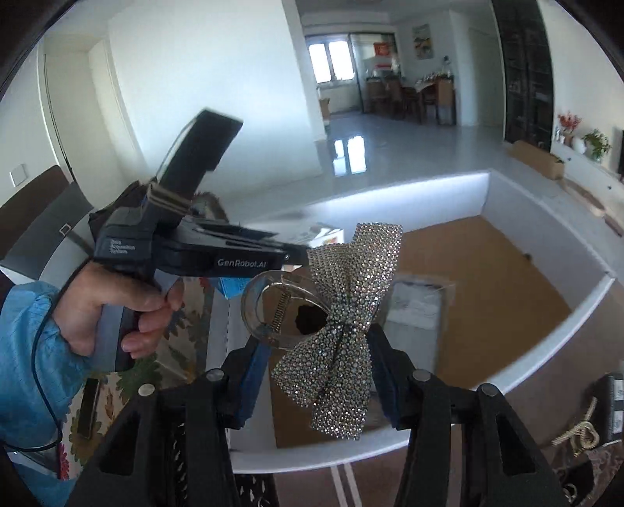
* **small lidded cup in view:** No
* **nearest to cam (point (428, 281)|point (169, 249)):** Point (169, 249)
